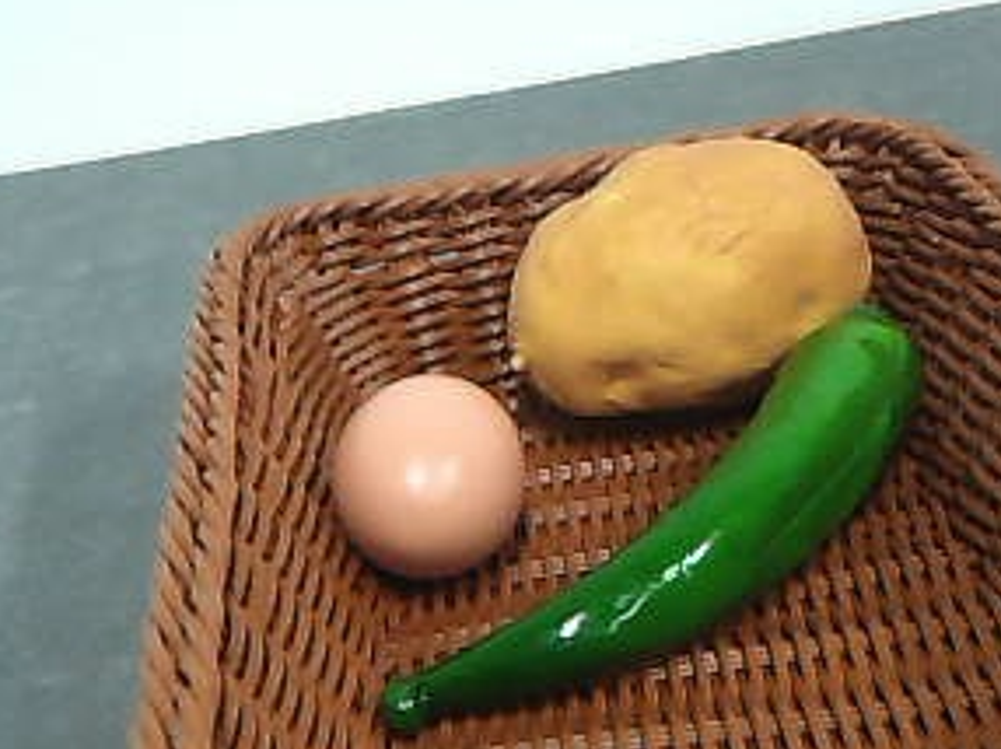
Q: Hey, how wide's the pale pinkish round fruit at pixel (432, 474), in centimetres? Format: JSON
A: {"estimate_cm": 4.2}
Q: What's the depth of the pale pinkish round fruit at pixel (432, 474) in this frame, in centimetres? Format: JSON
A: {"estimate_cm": 34.1}
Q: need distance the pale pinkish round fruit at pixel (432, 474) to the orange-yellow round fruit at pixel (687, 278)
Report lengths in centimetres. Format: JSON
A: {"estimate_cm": 8.2}
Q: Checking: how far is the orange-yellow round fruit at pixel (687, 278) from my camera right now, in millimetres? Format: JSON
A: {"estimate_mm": 370}
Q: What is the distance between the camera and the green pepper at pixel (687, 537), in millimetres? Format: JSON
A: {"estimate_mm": 320}
